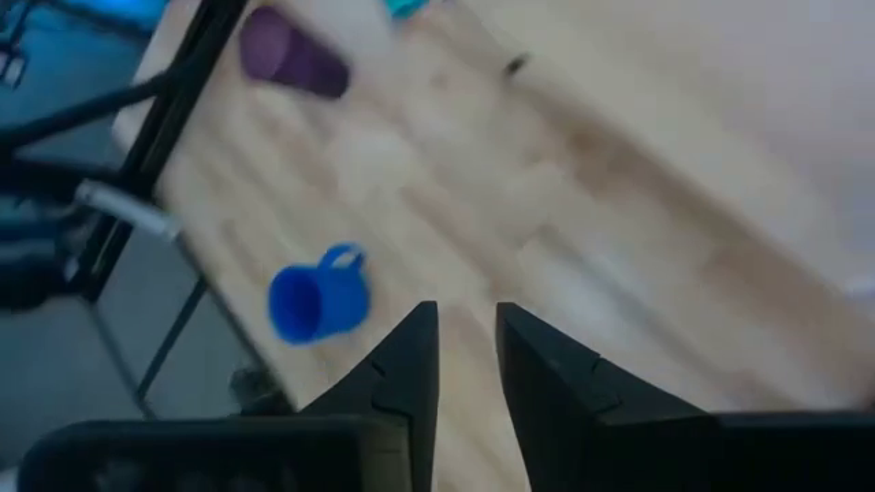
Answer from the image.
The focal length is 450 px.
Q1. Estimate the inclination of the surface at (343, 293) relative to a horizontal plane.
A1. Approx. 86°

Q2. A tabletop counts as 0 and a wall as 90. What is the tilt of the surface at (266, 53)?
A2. Approx. 18°

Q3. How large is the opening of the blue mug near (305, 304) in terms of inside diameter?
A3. Approx. 7.9 cm

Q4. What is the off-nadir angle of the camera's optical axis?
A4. Approx. 28°

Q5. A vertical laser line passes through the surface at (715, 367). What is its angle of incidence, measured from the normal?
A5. Approx. 0°

